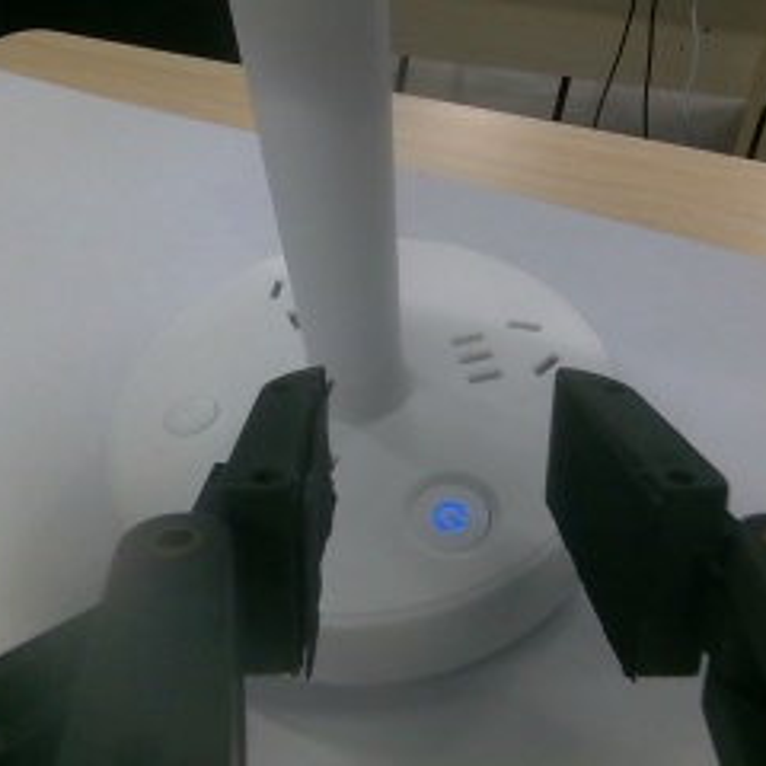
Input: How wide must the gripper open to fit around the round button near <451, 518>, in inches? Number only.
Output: 0.5
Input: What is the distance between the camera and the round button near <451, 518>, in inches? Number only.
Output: 5.0
